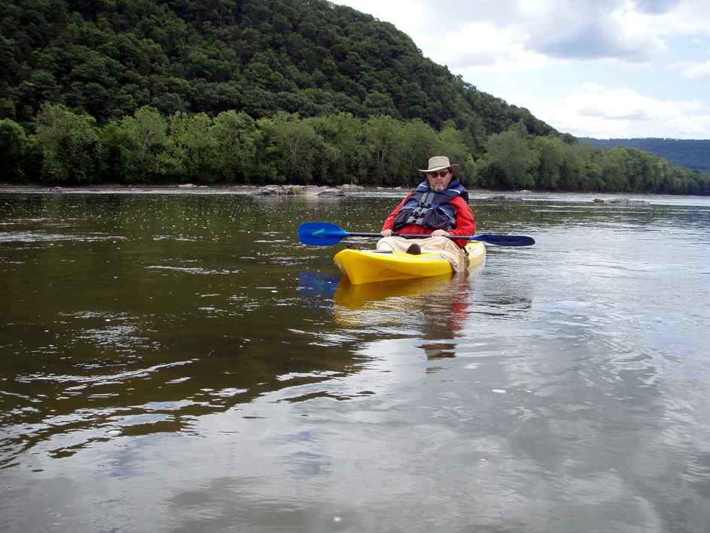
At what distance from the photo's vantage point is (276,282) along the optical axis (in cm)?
836

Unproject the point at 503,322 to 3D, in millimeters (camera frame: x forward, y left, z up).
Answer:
(6274, -1425, -539)

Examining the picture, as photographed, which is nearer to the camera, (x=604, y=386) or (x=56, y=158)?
(x=604, y=386)

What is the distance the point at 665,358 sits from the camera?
16.6ft

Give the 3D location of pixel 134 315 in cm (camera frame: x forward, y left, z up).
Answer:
(606, 204, -46)

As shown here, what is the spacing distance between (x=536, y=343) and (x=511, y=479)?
2664 millimetres

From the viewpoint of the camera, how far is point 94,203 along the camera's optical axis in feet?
95.9

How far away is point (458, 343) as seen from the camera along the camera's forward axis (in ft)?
17.6

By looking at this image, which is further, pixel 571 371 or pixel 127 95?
pixel 127 95

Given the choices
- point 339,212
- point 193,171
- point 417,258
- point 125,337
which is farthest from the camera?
point 193,171

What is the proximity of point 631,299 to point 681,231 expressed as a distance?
14404 millimetres

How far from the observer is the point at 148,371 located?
430 centimetres

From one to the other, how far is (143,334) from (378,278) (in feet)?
12.4

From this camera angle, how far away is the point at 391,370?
4543 mm

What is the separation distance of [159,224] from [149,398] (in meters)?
14.4

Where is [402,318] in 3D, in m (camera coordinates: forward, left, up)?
(6.35, -0.46, -0.51)

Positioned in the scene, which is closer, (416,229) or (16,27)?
(416,229)

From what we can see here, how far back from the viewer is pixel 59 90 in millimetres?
67981

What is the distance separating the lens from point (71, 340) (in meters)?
5.10

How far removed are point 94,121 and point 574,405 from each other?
66.5 metres

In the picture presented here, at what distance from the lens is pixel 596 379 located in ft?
14.6

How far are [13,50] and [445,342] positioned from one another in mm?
78894

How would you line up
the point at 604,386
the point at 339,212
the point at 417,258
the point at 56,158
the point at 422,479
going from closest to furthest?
the point at 422,479 → the point at 604,386 → the point at 417,258 → the point at 339,212 → the point at 56,158
